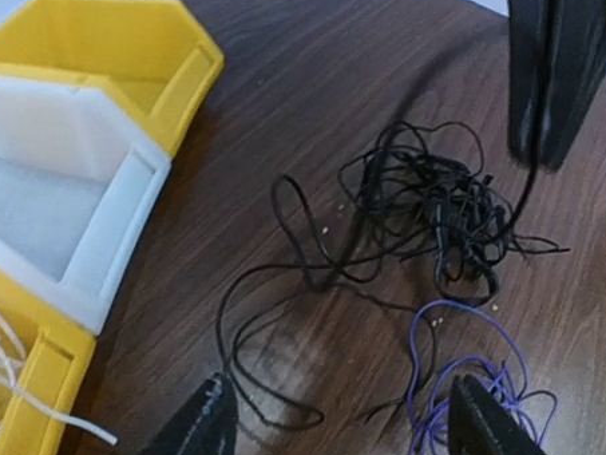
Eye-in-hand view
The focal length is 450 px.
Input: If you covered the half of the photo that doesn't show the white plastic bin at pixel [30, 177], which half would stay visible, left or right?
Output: left
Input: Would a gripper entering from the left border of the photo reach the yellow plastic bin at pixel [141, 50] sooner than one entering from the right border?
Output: yes
